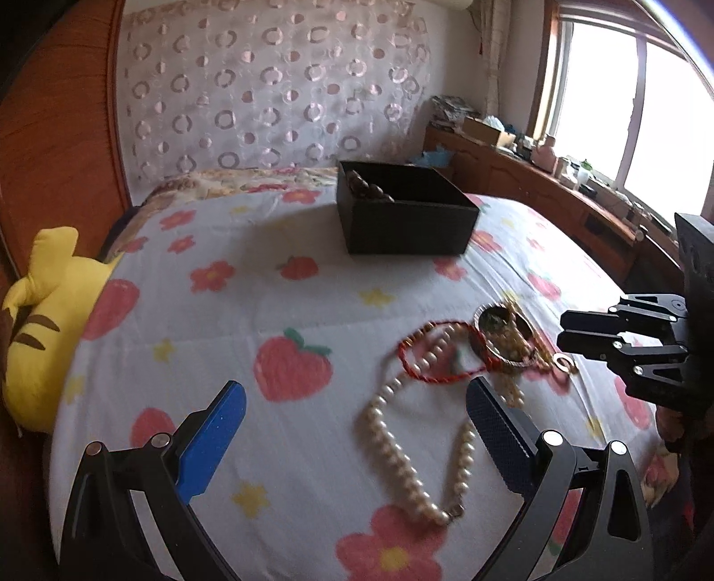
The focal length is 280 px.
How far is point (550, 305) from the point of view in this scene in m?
0.235

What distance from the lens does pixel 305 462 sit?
0.122 meters

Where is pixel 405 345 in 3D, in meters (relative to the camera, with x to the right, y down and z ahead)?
(0.033, 0.027, 0.180)

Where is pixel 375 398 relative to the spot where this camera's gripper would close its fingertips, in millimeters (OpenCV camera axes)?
(11, 20, 22)

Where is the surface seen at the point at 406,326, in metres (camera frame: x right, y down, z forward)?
(0.036, 0.016, 0.197)

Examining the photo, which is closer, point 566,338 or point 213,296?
point 566,338

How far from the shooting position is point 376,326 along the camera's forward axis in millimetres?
195

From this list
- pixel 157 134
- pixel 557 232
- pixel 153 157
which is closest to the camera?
pixel 557 232

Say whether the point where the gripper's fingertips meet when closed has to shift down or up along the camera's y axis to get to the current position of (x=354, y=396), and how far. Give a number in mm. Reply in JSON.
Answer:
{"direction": "down", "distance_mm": 19}

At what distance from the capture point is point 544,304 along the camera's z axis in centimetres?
23.6

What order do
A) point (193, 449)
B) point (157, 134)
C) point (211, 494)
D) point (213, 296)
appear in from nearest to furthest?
point (193, 449)
point (211, 494)
point (213, 296)
point (157, 134)

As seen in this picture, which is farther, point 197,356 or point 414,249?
point 414,249

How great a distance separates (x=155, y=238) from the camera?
25.6cm

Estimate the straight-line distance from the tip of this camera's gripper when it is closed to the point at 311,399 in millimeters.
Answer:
37

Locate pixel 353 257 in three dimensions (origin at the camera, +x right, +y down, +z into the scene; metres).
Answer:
(-0.003, -0.044, 0.254)

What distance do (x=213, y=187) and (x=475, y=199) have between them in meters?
1.045

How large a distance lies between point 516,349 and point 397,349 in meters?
0.092

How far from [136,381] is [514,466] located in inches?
8.22

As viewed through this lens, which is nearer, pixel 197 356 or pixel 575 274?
pixel 197 356

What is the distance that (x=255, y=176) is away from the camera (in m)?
1.151

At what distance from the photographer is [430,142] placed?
1.937 metres

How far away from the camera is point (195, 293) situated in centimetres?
20.0

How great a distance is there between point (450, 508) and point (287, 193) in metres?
0.386

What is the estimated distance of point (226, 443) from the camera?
85 millimetres

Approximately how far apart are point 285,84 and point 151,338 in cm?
202.0

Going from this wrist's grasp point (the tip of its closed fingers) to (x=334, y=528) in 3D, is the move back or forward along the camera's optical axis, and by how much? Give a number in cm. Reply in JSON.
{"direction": "back", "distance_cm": 3.3}

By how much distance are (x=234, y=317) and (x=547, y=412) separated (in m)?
0.237
